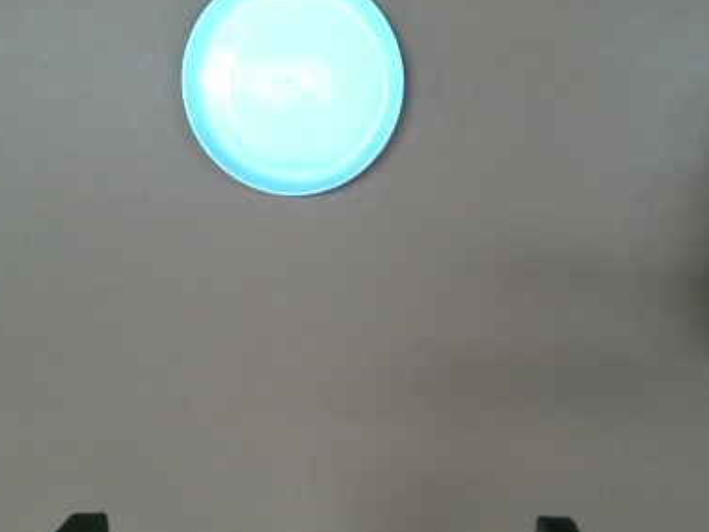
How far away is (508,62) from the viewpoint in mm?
608

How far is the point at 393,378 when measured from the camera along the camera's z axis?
0.658 m

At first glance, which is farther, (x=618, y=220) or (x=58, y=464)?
(x=58, y=464)

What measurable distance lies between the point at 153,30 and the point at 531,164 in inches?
13.44

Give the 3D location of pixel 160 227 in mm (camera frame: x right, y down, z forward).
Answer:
(-172, -34, 645)

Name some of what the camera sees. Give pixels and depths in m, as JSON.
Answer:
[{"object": "blue plate", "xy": [293, 79], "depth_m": 0.608}]

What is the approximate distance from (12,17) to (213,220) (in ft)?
0.789

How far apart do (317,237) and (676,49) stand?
342 mm

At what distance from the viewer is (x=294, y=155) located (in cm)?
62.2

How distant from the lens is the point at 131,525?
2.281 feet

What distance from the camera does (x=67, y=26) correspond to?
0.621 meters

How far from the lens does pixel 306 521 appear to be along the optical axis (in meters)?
0.686

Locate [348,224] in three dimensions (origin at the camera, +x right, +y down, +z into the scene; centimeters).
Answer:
(-0.5, -3.6, 63.7)

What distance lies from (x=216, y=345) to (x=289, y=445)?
117 millimetres

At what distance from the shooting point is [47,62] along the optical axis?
0.626 metres

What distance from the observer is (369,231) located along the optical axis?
0.637 m

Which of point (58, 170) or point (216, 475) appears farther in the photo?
point (216, 475)
